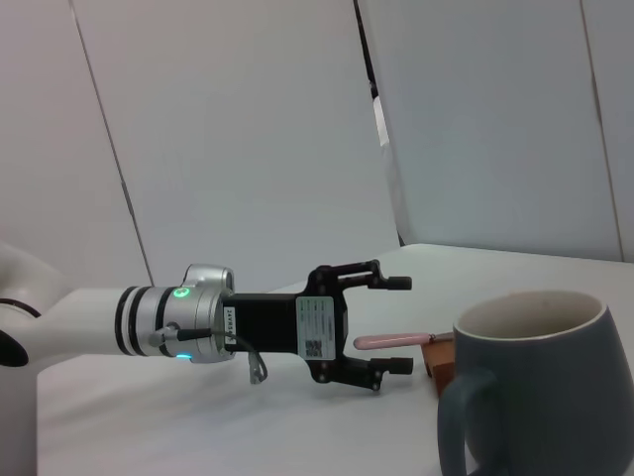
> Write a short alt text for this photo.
A robot arm with an open black gripper reaches across a white surface toward a pinkish item behind a dark mug.
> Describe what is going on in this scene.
A white robot arm with a black two-fingered gripper reaches in from the left over a white surface. Its open fingers are around the end of a pinkish, stick-like item beside a reddish-brown block, and a dark mug stands in the foreground on the right. Plain pale panels fill the background.
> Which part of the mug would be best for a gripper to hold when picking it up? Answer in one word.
Handle
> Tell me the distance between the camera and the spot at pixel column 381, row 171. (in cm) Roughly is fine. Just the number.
101
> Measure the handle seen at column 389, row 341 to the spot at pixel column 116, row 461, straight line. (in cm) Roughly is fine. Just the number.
23
